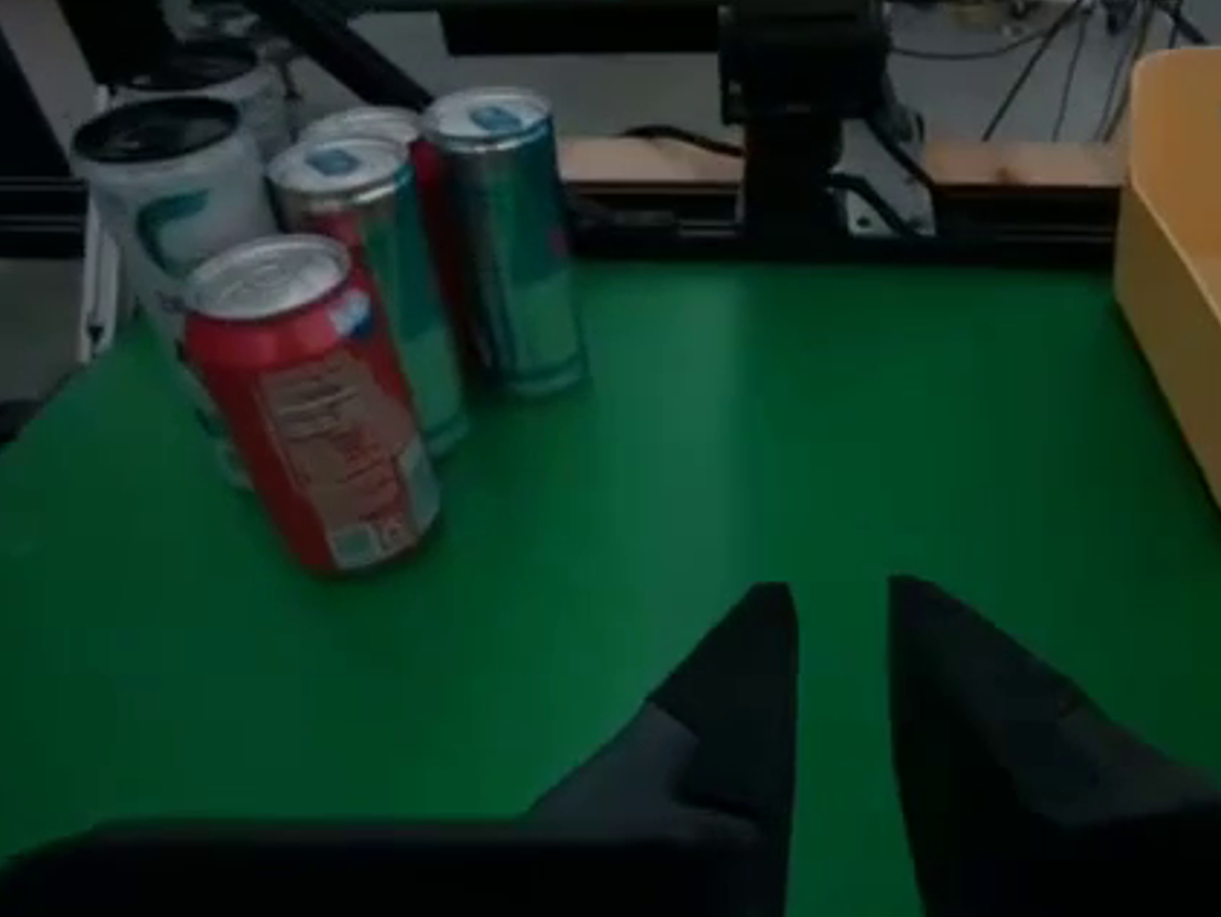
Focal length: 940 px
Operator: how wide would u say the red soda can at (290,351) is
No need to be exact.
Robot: ~0.06 m.
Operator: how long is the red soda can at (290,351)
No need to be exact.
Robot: ~0.13 m.
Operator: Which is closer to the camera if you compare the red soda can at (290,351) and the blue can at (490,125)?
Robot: The red soda can.
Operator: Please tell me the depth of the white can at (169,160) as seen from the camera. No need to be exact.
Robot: ~0.32 m.
